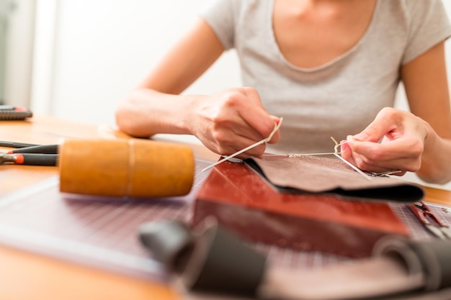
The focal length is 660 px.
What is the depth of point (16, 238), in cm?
54.1
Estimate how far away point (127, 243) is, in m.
0.546
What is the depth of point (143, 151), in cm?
63.6
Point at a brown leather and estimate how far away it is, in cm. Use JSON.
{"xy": [331, 179], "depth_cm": 66.9}
